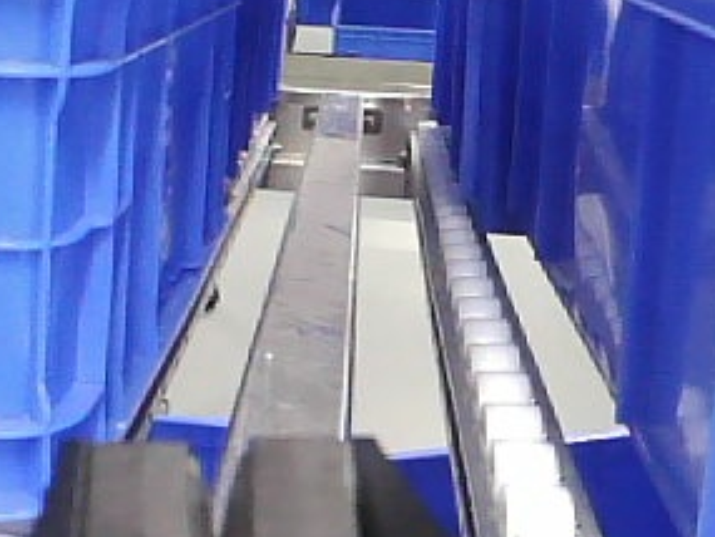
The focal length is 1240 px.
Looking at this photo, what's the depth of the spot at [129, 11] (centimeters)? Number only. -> 36.3
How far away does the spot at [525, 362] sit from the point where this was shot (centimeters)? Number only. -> 55.0
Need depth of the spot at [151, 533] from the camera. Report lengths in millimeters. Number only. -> 95
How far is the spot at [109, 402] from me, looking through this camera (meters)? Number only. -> 0.403
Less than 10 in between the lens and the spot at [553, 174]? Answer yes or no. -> no
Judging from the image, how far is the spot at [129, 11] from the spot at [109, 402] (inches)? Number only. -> 5.1
